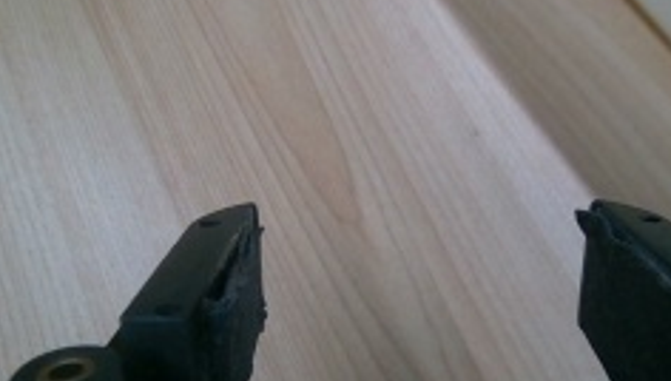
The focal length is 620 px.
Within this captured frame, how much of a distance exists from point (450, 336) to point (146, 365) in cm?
8.6

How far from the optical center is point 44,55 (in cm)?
18.2

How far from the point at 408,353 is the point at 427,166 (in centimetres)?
4.7

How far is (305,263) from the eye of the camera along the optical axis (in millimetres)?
149

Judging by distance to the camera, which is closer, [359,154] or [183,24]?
[359,154]

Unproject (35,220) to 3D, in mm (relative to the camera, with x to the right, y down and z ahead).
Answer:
(-76, 8, 161)

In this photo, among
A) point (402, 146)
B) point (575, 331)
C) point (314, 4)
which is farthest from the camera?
point (314, 4)

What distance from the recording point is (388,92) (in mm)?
165

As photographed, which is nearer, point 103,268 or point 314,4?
point 103,268

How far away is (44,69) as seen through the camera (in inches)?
7.06

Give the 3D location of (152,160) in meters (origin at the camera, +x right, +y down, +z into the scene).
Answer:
(-0.047, -0.008, 0.164)

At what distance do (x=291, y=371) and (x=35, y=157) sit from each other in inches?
3.54

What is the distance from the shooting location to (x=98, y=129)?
0.170 m

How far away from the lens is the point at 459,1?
17.4cm

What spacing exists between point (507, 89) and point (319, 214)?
60 mm

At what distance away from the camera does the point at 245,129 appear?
0.541ft

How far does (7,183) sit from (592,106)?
0.154 m

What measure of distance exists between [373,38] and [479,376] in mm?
94

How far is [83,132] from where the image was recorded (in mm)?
170

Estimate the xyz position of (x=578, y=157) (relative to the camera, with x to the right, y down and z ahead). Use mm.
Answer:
(61, -8, 153)

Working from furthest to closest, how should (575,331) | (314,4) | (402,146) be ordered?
(314,4), (402,146), (575,331)

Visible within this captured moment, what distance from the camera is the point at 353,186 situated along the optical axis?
0.156 metres

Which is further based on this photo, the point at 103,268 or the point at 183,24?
the point at 183,24
